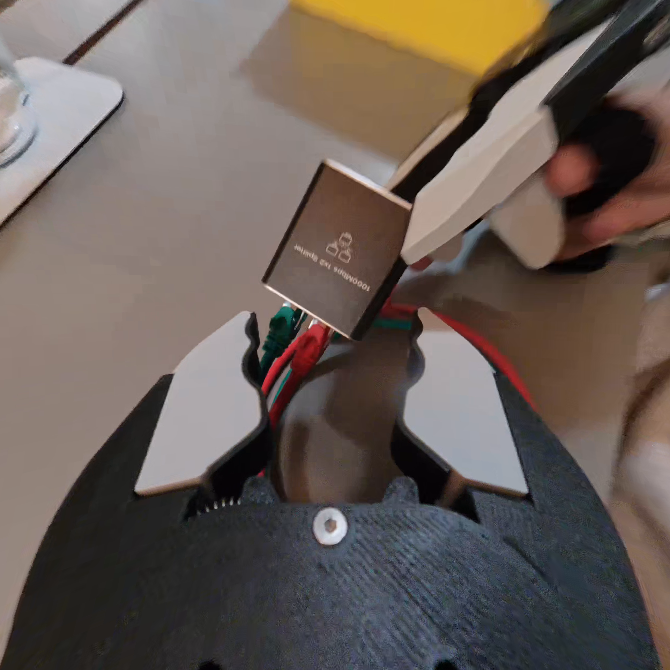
3D distance between the spot at (x=86, y=311) and the spot at (x=24, y=103) (centimetres):
27
closer to viewer the spot at (x=24, y=103) vs the spot at (x=467, y=630):
spot at (x=467, y=630)
the spot at (x=186, y=46) range from camera (centimetres):
31
3D dist the spot at (x=314, y=640) to the spot at (x=44, y=26) (centimetres):
62
